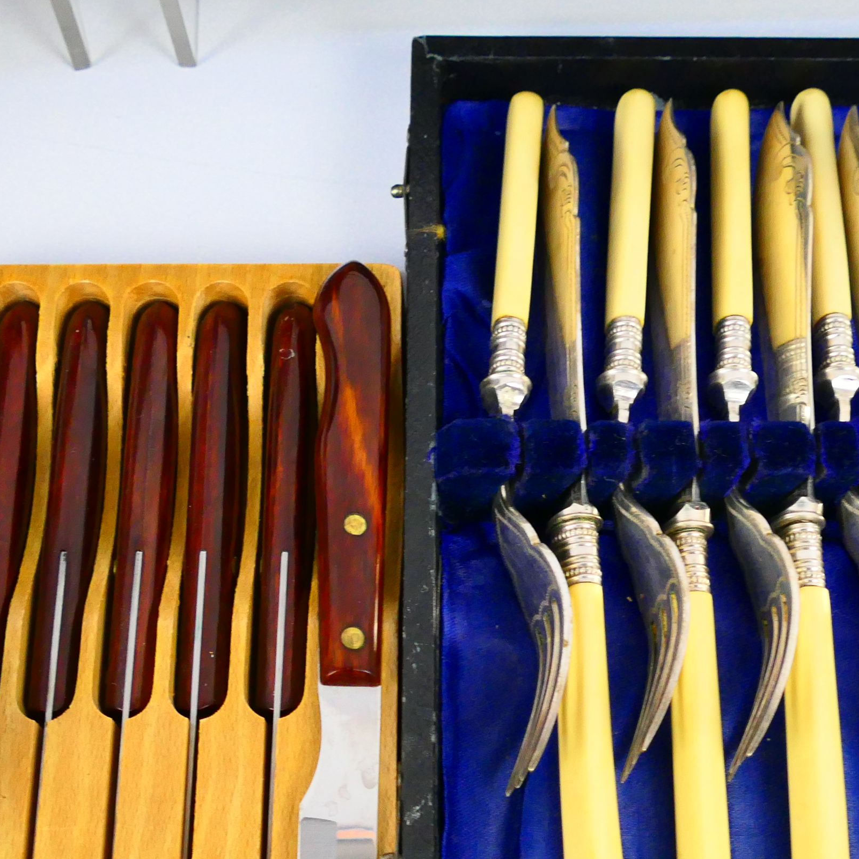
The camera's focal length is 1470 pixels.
Query: Report the longest visible dimension of the tortoiseshell knife handle at (354, 471). Use cm. A rough figure will do.
Result: 10 centimeters
Query: Compared to 3 centimeters, is the tortoiseshell knife handle at (354, 471) wider? True or false?
Result: false
Query: Depth of the tortoiseshell knife handle at (354, 471) from the viewer? Use cm. A rough figure will do.
Result: 35 centimeters
